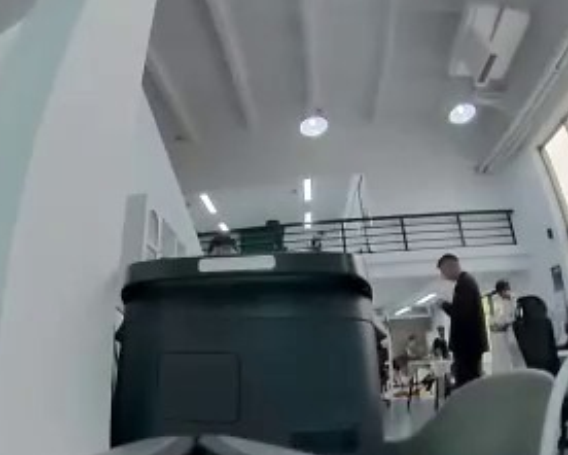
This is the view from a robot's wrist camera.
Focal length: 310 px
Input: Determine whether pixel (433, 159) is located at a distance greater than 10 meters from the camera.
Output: No
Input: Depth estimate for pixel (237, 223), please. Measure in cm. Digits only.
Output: 666.3
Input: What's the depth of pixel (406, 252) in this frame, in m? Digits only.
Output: 5.633
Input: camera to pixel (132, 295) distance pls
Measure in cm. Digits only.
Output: 53.6
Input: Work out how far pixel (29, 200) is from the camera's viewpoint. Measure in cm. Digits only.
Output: 30.1
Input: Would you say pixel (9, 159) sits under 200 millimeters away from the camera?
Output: No
